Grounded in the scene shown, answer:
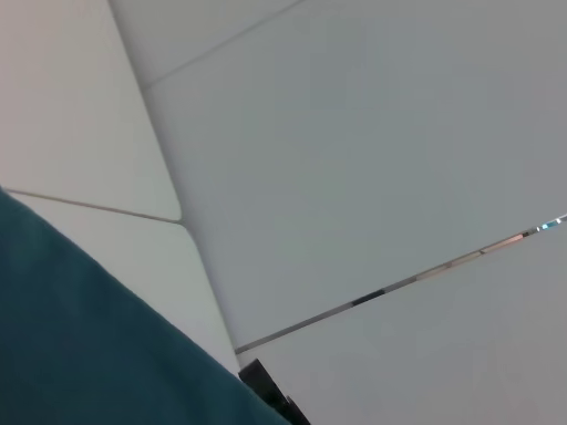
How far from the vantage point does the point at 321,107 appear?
0.85 meters

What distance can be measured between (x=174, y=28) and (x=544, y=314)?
596 mm

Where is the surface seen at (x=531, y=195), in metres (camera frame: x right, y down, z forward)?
(0.272, -0.019, 0.755)

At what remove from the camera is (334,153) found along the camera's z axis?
0.83m

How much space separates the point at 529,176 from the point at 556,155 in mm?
35

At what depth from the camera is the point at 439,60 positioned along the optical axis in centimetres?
80.2

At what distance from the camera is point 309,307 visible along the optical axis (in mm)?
829

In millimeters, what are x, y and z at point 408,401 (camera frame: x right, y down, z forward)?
(143, 217, 781)

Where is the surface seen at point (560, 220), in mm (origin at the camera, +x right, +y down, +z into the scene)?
(300, 9, 744)

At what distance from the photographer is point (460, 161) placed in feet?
2.57

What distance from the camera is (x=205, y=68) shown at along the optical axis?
0.91 metres

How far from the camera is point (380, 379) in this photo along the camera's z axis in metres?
0.79

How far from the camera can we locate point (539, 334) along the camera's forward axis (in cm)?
74.2

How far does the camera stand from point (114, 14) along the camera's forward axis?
96.9 centimetres

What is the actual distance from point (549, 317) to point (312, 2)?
0.47m

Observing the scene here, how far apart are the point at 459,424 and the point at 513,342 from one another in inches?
4.33

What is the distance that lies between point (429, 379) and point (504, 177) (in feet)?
0.80

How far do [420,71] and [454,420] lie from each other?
0.40 m

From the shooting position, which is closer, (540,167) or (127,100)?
(540,167)
